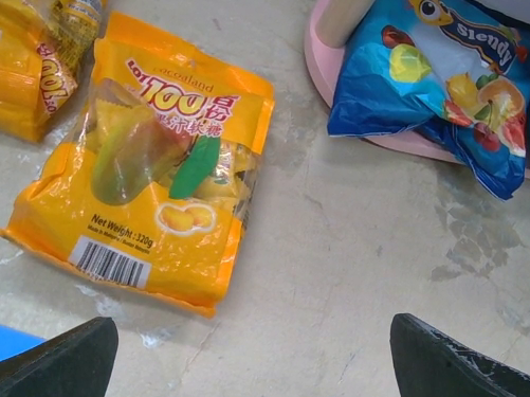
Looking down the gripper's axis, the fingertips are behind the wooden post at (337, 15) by 0.295 m.
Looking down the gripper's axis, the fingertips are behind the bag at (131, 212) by 0.110 m.
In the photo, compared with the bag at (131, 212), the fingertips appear lower.
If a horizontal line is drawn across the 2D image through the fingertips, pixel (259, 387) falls below it.
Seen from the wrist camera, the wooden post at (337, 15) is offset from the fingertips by 0.056 m right.
